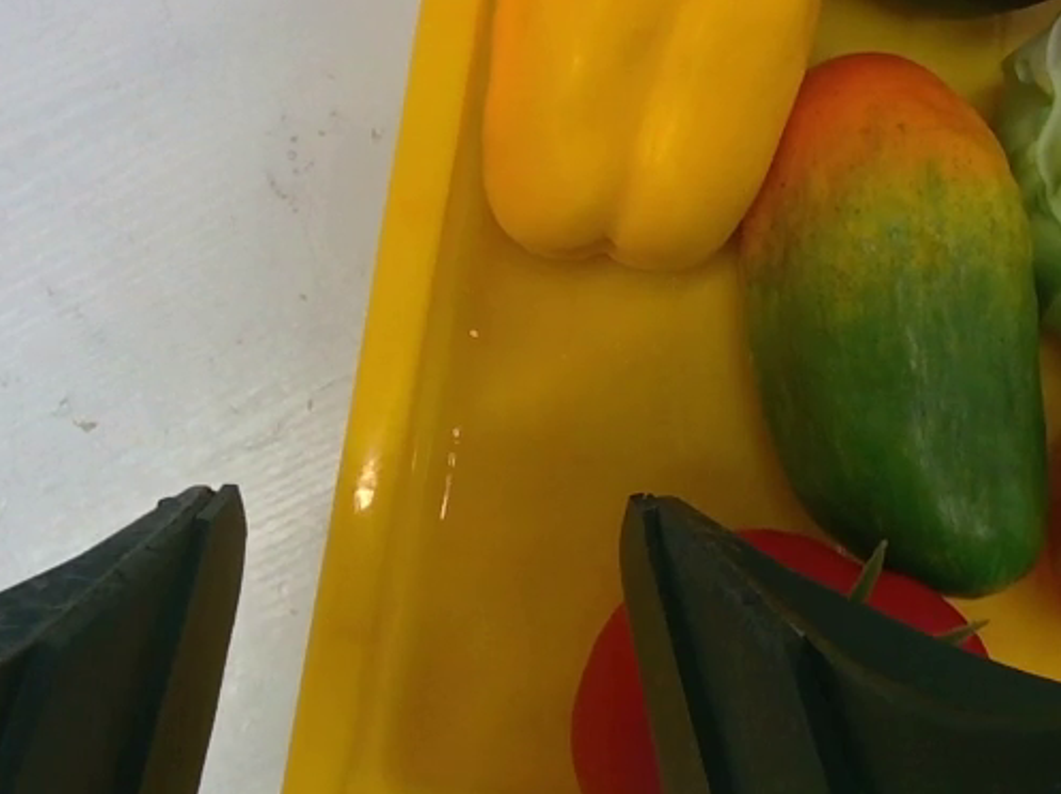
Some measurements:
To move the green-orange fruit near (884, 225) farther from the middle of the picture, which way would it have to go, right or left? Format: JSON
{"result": "right"}
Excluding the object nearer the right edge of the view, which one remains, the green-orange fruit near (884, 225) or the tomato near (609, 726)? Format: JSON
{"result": "the tomato"}
